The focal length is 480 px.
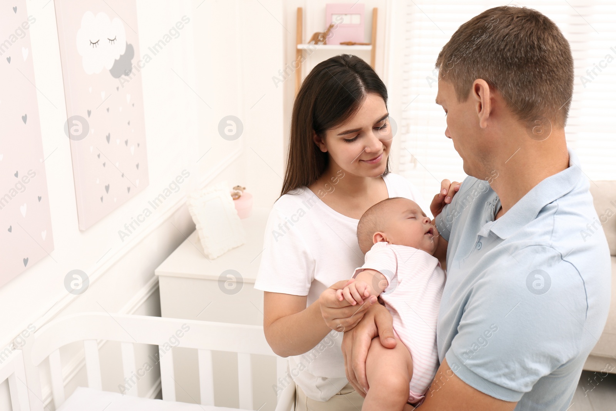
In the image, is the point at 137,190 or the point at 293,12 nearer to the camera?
the point at 137,190

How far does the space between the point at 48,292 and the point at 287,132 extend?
2.39 meters

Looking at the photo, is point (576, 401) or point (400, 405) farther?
point (576, 401)

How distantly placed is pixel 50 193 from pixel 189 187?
1.07 metres

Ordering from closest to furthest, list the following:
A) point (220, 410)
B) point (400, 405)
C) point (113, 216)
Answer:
1. point (400, 405)
2. point (220, 410)
3. point (113, 216)

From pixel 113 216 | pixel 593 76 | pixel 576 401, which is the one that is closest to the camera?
pixel 113 216

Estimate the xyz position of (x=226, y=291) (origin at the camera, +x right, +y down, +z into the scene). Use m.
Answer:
(-0.35, 0.37, 2.08)

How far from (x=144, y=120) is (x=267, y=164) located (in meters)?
1.51

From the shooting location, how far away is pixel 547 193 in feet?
2.69

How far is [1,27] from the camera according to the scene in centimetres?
123

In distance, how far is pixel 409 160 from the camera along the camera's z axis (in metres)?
3.72

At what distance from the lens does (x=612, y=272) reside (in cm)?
272

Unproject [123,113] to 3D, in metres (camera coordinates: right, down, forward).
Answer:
(-0.71, -0.36, 1.86)

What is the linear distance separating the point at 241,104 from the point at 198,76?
0.81 meters

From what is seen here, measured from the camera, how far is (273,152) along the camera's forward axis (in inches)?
138

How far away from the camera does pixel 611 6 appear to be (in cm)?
323

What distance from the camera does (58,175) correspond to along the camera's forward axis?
5.00ft

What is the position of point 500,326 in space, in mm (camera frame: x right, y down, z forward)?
(301, 189, 757)

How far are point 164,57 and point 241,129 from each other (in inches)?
44.7

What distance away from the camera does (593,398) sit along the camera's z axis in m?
2.49

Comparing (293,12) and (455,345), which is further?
(293,12)

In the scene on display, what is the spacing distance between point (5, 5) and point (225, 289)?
1.28 meters

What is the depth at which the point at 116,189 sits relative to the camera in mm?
1858
